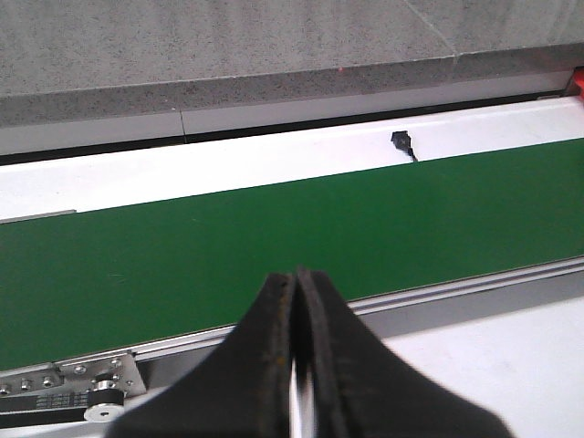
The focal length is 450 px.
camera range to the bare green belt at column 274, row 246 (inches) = 15.6
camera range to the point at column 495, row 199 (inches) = 17.3
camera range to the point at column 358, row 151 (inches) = 24.0
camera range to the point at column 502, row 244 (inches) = 15.7
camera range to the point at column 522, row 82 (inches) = 26.6
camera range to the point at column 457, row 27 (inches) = 26.0
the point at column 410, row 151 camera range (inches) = 23.8
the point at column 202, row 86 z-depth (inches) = 21.8
